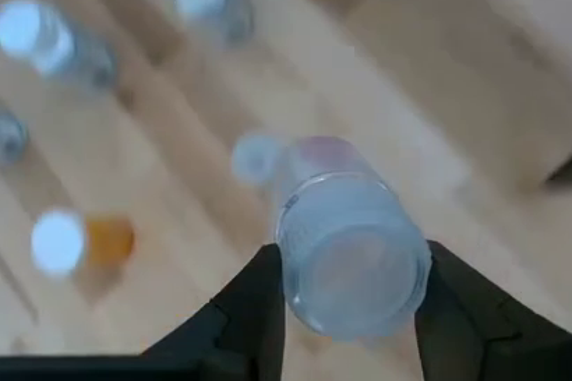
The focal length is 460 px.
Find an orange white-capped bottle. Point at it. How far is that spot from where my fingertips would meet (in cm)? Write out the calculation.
Where the fingertips would meet: at (338, 266), depth ≈ 10.9 cm
Orange white-capped bottle: at (78, 240), depth ≈ 32.0 cm
Ahead = object depth − fingertip depth = 32.0 − 10.9 = 21.1 cm
Right of the fingertips ≈ -16.3 cm
Down from the fingertips ≈ 1.8 cm
Total distance = √(ahead² + right² + down²) = √(21.1² + (-16.3)² + 1.8²) = 26.7 cm
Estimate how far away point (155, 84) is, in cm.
39.9
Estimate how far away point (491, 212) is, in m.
0.313
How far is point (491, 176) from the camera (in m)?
0.315
